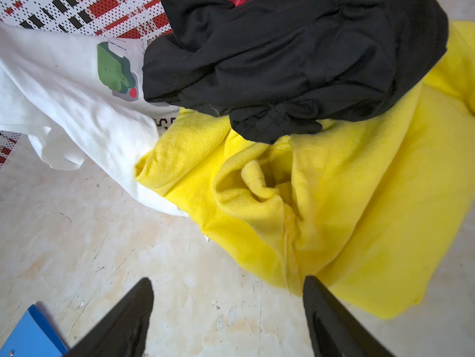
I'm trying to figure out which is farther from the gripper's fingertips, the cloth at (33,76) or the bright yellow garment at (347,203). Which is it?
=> the cloth
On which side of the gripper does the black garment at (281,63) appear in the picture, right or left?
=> right
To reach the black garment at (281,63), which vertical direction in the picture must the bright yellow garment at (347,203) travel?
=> up
